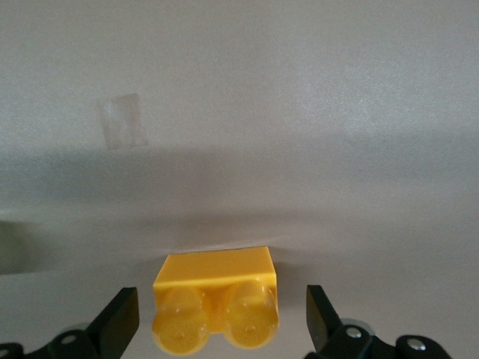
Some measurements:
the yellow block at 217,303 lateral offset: Left by 2 mm
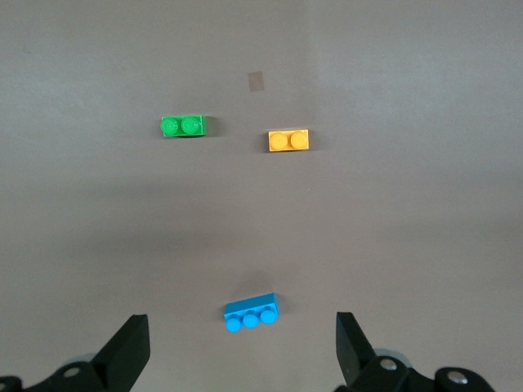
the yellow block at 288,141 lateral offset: Right by 48 mm
